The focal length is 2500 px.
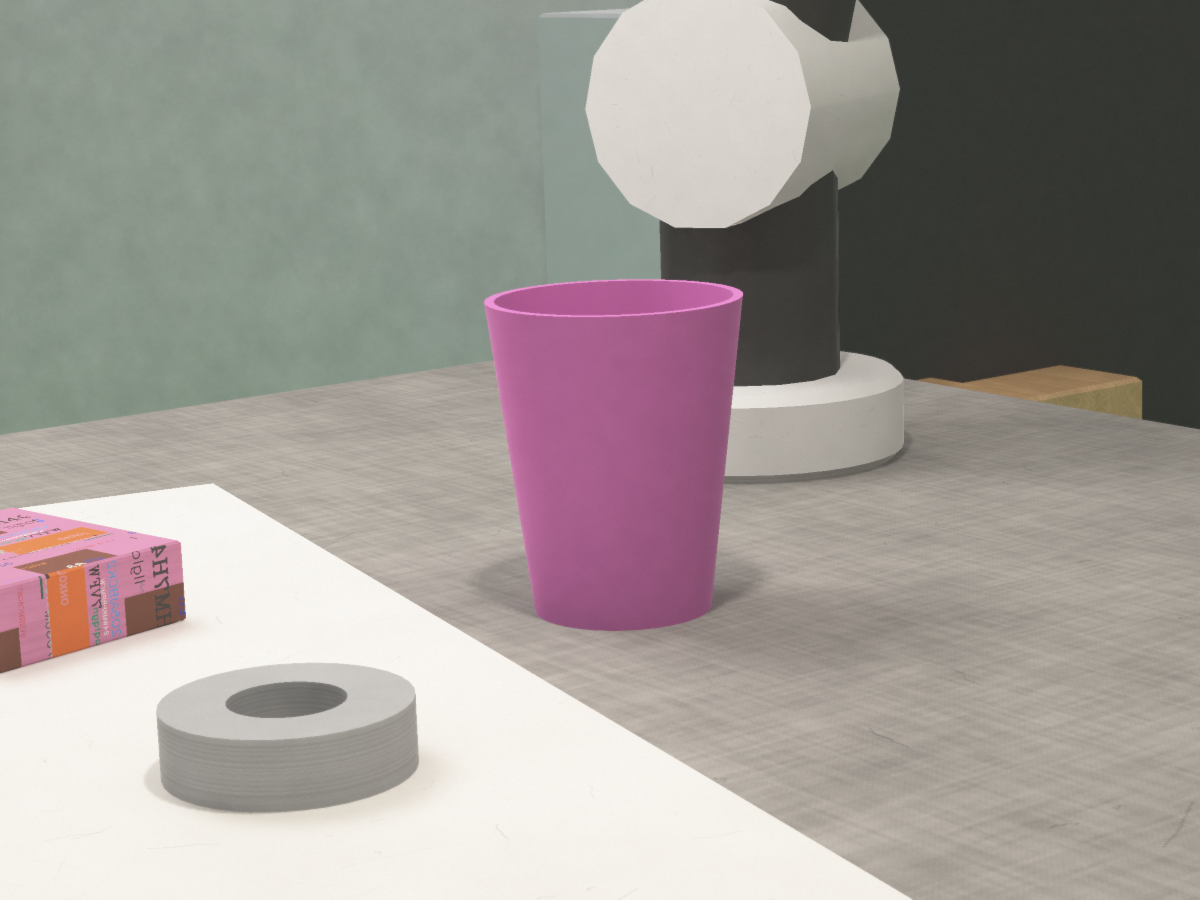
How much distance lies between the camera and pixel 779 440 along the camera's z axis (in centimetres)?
97.6

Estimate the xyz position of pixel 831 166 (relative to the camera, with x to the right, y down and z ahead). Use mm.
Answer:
(92, -113, 995)

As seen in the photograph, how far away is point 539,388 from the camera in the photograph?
2.507 feet

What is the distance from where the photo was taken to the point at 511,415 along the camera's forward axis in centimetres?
78.0

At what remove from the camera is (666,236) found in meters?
1.011

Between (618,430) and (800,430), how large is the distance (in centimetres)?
22.9

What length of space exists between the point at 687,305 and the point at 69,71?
261.0 centimetres

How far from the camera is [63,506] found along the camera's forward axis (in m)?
0.982

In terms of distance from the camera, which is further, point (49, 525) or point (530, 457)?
point (49, 525)

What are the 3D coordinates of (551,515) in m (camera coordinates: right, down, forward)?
(-0.015, 0.020, 0.777)

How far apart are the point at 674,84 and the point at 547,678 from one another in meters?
0.317

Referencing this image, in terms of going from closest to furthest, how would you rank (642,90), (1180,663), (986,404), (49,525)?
(1180,663), (49,525), (642,90), (986,404)

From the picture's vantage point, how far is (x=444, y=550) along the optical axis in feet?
2.926

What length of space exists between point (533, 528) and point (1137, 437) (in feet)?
1.180

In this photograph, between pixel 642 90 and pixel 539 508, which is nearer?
pixel 539 508

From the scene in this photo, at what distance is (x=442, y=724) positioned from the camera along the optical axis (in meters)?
0.692

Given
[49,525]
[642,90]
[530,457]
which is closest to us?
[530,457]

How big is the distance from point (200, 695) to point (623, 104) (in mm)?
392

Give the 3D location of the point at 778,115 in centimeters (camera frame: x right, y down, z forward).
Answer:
(6.8, -12.7, 95.1)

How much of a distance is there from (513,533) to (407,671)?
6.92 inches

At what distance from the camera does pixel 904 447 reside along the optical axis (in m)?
1.042

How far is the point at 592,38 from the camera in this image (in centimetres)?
255.8

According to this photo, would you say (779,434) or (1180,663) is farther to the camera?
(779,434)
